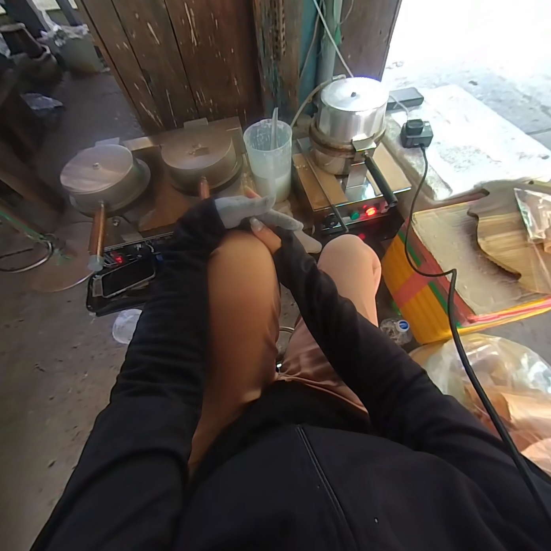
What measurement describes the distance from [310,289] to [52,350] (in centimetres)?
108.8

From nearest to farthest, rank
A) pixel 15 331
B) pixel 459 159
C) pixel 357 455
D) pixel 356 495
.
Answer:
pixel 356 495 < pixel 357 455 < pixel 459 159 < pixel 15 331

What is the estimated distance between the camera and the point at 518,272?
493mm

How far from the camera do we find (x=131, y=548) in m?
0.154

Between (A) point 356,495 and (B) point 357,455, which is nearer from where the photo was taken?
(A) point 356,495

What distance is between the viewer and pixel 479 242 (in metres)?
0.533

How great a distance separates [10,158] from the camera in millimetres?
1062

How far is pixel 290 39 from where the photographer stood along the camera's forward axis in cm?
77.2

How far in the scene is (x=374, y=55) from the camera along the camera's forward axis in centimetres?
95.8

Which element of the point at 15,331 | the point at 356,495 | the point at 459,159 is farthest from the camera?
the point at 15,331

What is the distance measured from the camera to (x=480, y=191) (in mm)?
603

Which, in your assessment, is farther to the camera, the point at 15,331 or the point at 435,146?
the point at 15,331

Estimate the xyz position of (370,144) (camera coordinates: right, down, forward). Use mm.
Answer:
(233, -323, 595)

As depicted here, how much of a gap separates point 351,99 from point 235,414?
0.703 meters

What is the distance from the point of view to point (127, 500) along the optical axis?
0.548ft

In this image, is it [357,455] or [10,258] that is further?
[10,258]

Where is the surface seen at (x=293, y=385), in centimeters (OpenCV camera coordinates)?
(2.8, 17.1, 37.7)

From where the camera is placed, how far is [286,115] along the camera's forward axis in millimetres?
977

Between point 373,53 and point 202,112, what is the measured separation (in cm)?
71.3

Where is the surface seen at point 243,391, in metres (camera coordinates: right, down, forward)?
(-0.045, 0.161, 0.337)

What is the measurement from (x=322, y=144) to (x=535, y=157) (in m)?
0.569

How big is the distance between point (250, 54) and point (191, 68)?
0.699 feet

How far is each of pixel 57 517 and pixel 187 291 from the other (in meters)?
0.201
